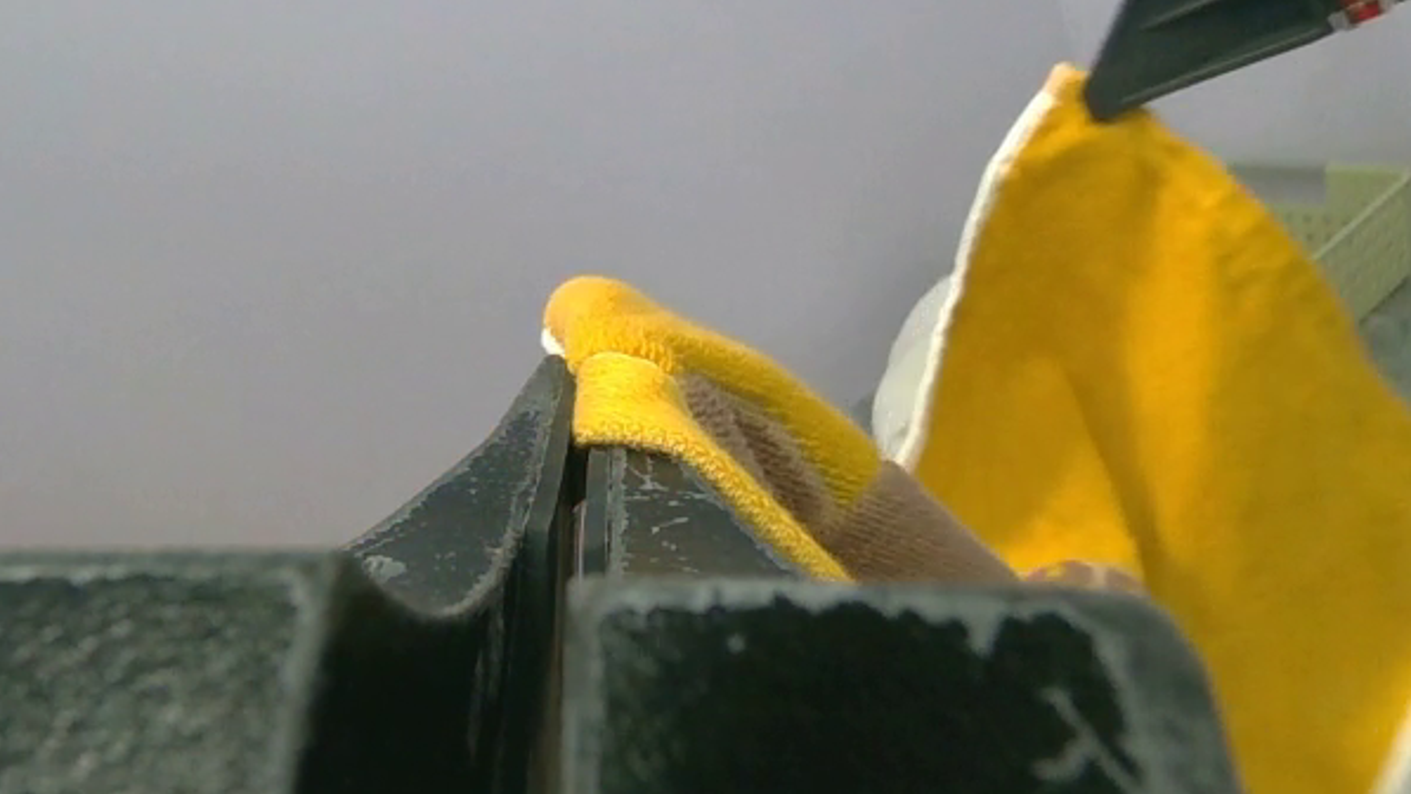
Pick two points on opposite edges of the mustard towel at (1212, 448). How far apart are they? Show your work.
Physical size ~ 12.3 cm
Edges: (1101, 561), (1346, 315)
Size in pixels = sqrt((1346 - 1101)**2 + (561 - 315)**2) = 347 px
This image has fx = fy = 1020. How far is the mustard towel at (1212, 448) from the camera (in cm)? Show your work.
Depth = focal length * physical size / size in pixels = 1020 * 12.3 / 347 = 36.2 cm
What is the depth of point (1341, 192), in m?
0.773
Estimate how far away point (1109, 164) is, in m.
0.362
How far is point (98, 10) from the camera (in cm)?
62.0
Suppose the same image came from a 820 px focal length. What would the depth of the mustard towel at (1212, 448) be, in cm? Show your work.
Depth = focal length * physical size / size in pixels = 820 * 12.3 / 347 = 29.1 cm
